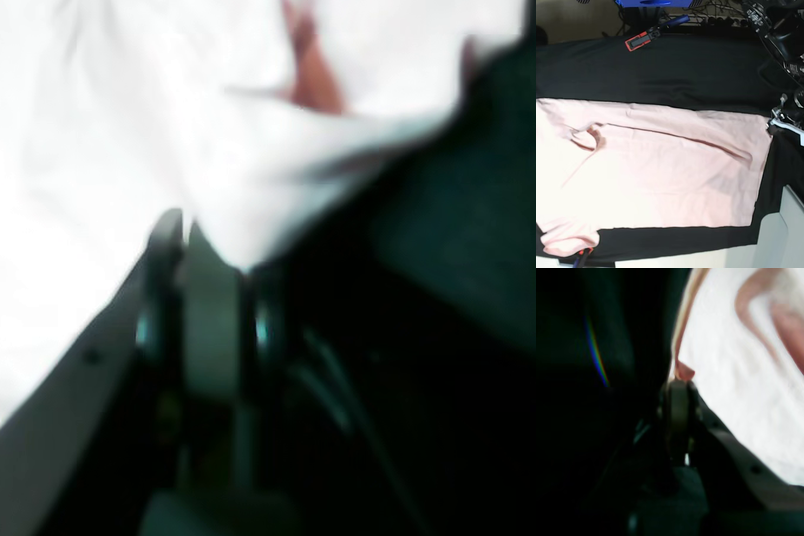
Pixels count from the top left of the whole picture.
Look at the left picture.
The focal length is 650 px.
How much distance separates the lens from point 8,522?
5.7cm

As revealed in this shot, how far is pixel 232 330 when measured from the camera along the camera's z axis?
9.2cm

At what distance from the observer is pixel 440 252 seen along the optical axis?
0.094 meters

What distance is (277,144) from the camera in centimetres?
9.5

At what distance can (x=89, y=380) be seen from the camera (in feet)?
0.256

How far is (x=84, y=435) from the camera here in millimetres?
69
